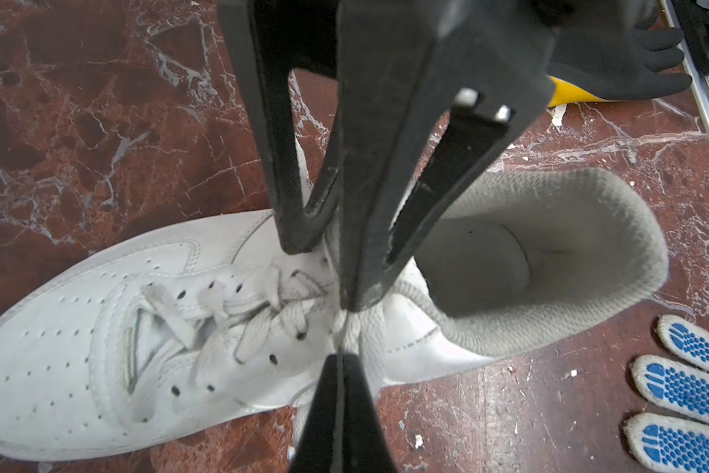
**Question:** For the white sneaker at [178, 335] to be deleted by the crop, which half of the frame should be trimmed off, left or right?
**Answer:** left

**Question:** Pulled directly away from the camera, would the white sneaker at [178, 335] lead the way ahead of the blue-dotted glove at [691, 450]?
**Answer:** no

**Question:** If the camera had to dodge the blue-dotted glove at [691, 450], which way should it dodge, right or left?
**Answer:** left

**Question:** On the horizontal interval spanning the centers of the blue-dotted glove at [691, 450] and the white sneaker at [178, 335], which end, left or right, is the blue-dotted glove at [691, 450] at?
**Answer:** right

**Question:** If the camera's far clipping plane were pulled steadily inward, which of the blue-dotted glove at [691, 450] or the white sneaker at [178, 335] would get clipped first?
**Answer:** the blue-dotted glove

